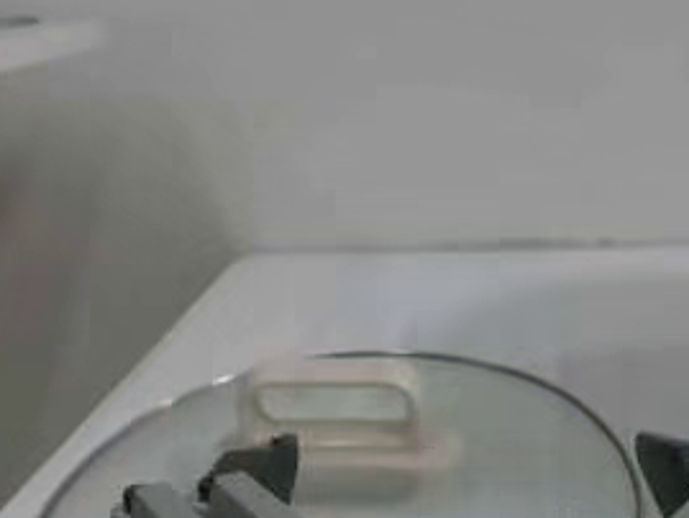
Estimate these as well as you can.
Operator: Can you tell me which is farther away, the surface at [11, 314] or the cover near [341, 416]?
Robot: the surface at [11, 314]
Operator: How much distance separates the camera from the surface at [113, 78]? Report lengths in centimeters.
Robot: 72.9 centimeters
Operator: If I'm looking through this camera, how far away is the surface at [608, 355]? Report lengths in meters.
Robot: 0.513 meters
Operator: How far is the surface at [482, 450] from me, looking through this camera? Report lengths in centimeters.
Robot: 42.4 centimeters
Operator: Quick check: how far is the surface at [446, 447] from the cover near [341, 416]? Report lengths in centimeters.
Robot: 5.2 centimeters
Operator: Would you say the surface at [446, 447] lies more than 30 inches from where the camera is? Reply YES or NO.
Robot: NO
